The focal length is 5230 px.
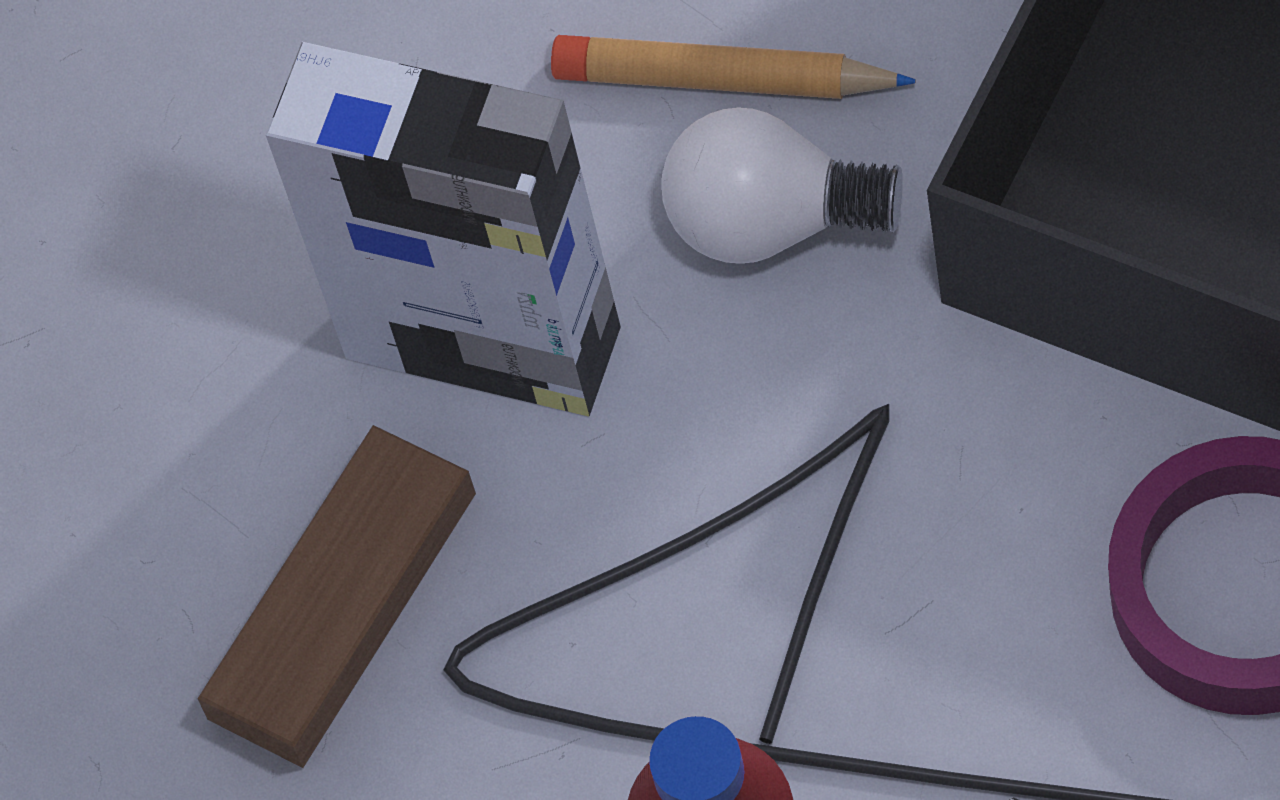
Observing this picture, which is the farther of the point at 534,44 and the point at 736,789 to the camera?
the point at 534,44

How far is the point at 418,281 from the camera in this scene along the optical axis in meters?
1.885

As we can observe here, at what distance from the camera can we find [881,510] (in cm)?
191.7

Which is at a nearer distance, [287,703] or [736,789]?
[736,789]

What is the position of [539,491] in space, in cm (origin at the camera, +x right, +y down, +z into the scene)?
(-3.7, 3.4, 193.6)

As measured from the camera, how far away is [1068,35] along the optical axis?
1.966 m

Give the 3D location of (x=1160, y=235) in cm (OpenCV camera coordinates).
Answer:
(19.4, -6.1, 195.1)

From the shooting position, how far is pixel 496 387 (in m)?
1.949

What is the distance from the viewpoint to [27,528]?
195.3cm

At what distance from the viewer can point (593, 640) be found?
1.907 metres

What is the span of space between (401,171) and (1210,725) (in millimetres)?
351

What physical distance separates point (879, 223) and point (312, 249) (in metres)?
0.213

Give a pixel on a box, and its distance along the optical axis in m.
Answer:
(447, 226), 1.836 m

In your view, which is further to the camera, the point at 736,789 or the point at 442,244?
the point at 442,244

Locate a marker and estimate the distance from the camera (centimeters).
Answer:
(716, 67), 198.9 centimeters

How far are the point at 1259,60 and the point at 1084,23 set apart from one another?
0.221ft

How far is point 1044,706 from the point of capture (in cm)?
187.6

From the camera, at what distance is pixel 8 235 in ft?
6.594

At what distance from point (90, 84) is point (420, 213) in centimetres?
25.1
